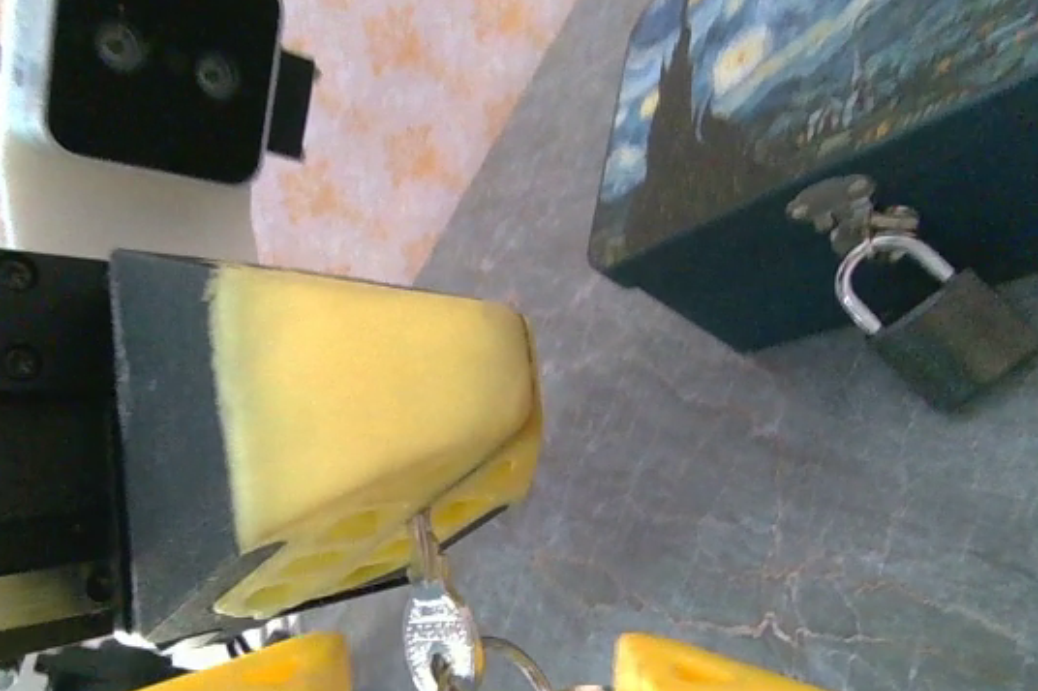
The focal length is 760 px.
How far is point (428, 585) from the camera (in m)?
0.100
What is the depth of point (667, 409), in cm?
31.2
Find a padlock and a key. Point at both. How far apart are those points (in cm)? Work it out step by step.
Padlock: at (963, 337), depth ≈ 20.3 cm
Key: at (438, 628), depth ≈ 9.9 cm
Offset in the image plane ≈ 14.3 cm
Depth offset = 20.3 − 9.9 = 10.4 cm
Distance = √(offset in the image plane² + depth offset²) = √(14.3² + 10.4²) = 17.7 cm
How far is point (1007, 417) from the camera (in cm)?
20.1
